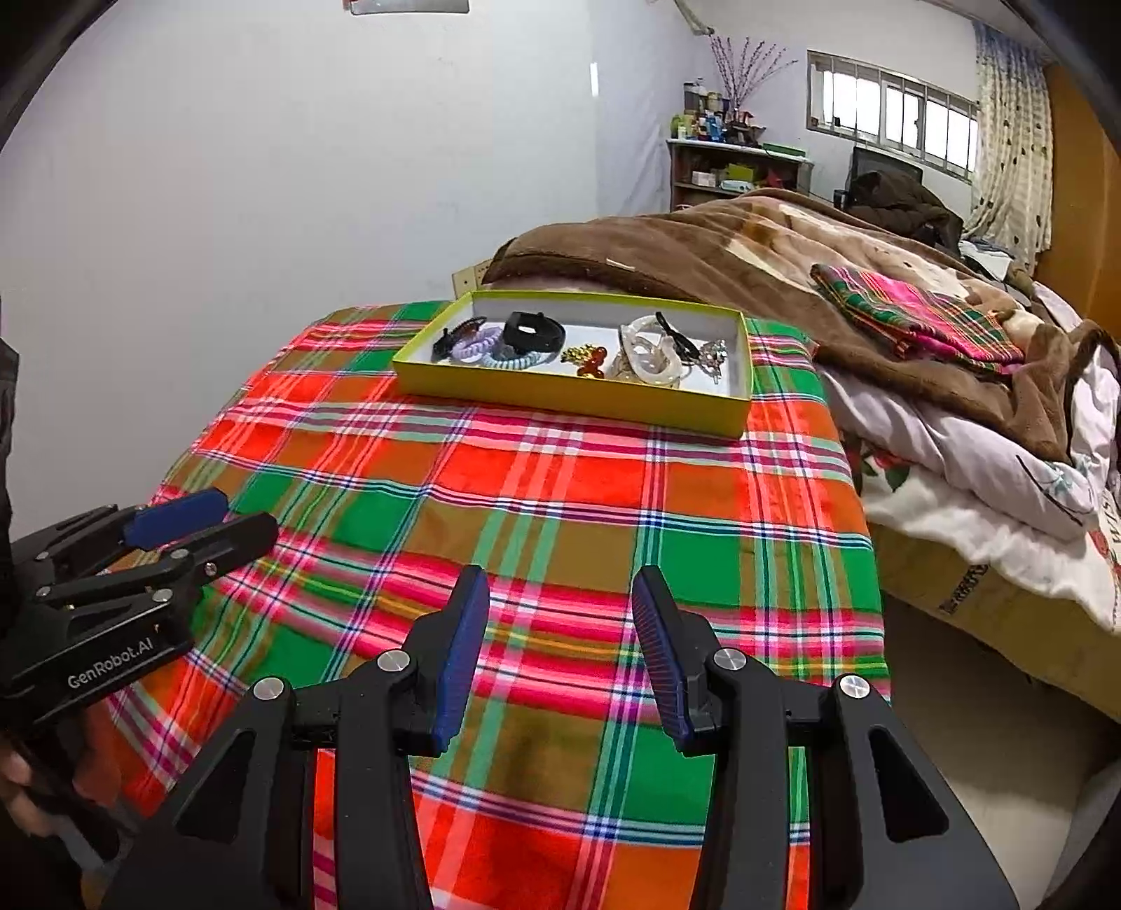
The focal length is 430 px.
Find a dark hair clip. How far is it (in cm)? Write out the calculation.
Pixel: (527, 333)
Edges: (503, 331), (565, 335)
Size in the image = √((565 - 503)² + (335 - 331)²) = 62 px
Real size ≈ 5.3 cm
Depth = focal length × real size / size in the image = 430 × 5.3 / 62 = 36.8 cm
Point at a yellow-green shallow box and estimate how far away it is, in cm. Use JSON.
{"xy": [710, 406], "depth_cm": 26.8}
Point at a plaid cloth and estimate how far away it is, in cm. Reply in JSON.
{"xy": [562, 801], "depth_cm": 13.6}
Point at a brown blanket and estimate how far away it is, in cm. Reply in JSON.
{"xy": [745, 254], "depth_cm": 60.7}
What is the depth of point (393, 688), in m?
0.070
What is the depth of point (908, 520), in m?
0.376
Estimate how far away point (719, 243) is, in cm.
60.8
